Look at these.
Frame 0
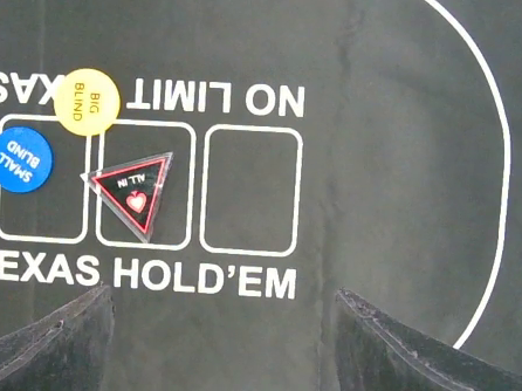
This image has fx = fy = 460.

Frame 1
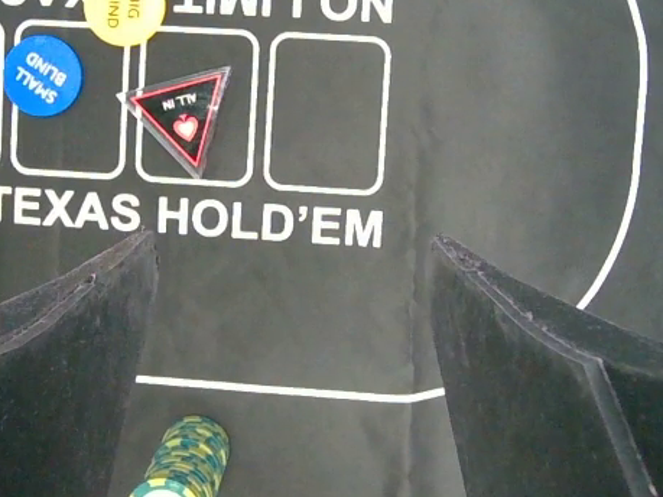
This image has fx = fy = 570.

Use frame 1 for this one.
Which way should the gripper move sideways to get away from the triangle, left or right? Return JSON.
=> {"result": "right"}
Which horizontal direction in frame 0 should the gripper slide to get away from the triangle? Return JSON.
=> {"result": "right"}
